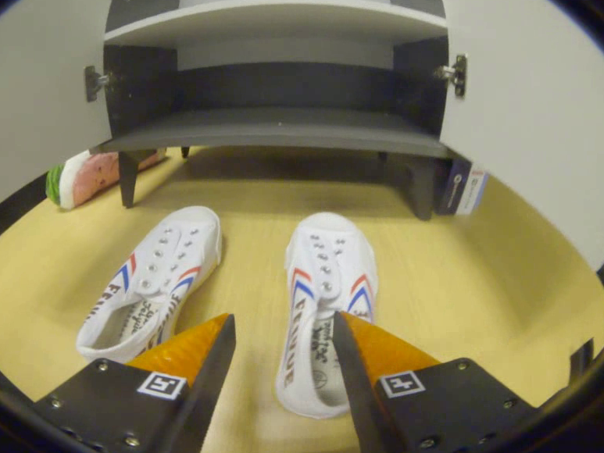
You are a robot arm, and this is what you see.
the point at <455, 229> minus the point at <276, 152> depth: -19.5 centimetres
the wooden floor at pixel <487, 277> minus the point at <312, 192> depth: -14.6 centimetres
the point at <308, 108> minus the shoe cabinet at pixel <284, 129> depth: 14.3 centimetres
